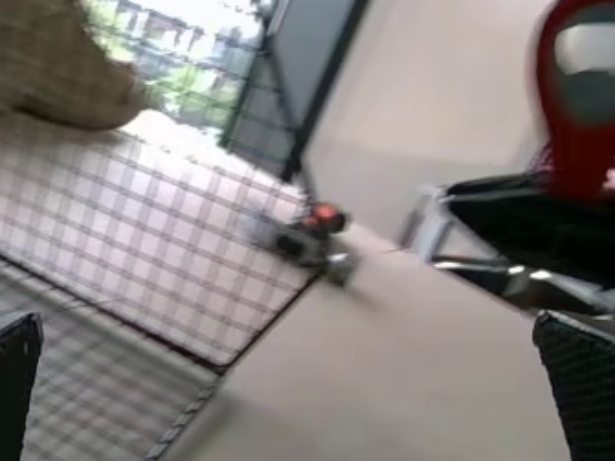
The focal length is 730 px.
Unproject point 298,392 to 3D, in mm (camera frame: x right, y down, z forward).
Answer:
(-4, 78, 347)

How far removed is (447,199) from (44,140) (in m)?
0.391

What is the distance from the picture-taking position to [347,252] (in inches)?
24.65

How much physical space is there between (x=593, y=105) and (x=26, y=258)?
256 mm

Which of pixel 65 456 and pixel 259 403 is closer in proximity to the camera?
pixel 65 456

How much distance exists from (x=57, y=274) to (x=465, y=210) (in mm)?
195

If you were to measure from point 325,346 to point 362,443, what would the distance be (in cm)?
9.8

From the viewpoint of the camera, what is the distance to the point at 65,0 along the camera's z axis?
1.852ft

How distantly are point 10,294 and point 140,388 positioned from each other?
0.247ft

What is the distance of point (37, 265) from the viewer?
1.131ft

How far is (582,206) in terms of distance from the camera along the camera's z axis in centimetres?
25.6

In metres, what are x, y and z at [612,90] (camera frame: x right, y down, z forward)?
(0.096, -0.044, 0.245)

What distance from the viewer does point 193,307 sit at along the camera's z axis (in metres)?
0.386

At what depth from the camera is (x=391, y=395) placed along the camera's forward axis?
391 millimetres

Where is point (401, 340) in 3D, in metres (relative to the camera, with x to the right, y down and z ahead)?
(0.061, 0.074, 0.487)

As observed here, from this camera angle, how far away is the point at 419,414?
38.5cm

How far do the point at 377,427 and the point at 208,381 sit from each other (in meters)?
0.088

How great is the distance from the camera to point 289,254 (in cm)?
54.5

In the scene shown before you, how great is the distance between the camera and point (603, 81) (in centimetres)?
24.7
